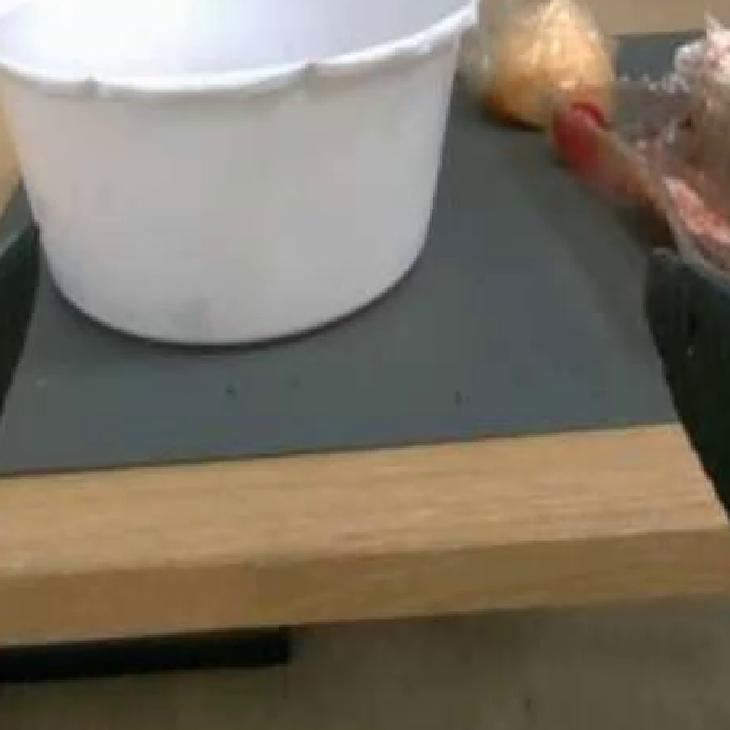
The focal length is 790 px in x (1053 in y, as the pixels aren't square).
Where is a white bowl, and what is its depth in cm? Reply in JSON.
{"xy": [228, 102], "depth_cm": 27.5}
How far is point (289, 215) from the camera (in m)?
0.302
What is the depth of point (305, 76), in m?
0.274
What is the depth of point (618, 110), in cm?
45.7
